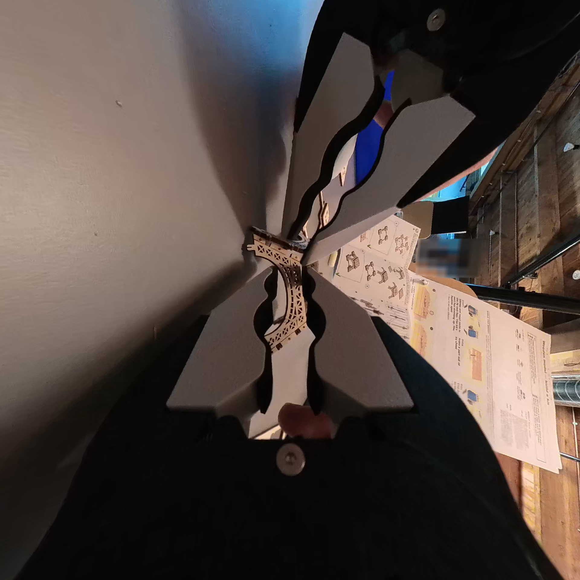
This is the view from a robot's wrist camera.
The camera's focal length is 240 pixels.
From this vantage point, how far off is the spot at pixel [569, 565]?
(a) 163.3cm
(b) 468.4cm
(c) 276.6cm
c
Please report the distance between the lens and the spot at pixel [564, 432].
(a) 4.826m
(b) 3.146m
b
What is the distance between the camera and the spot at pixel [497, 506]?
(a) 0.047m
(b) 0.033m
a
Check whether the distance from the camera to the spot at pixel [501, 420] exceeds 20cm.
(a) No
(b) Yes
b
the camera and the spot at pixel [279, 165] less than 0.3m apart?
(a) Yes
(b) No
a
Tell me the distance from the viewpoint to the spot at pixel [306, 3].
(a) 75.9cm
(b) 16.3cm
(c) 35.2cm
b
